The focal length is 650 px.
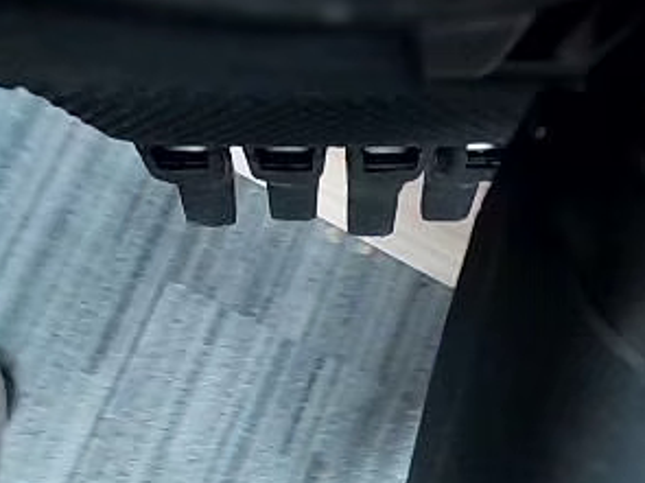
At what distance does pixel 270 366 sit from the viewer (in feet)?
2.01

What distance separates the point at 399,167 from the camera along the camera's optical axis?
12.0cm

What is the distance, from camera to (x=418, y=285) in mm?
688

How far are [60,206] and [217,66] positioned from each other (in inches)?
22.18

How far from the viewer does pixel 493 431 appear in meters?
0.06

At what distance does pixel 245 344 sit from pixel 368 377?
0.425 ft

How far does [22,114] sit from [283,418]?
351 mm

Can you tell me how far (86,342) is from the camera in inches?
22.14

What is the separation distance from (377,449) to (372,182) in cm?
55.2

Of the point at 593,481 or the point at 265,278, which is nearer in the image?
the point at 593,481

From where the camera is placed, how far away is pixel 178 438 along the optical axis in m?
0.57

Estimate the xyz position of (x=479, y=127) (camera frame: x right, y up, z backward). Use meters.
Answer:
(0.017, 0.012, -0.075)

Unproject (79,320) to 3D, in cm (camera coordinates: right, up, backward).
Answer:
(-20.9, -6.8, -56.4)

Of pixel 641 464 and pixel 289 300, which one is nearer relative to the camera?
pixel 641 464

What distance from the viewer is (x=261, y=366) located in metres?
0.61

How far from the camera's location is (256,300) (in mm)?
623

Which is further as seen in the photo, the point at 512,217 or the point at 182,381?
the point at 182,381

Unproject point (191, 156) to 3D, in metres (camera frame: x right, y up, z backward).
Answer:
(-0.022, 0.014, -0.115)

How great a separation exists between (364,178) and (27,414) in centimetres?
50.3

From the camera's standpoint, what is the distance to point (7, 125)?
0.58 m

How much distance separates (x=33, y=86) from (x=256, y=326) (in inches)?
22.04
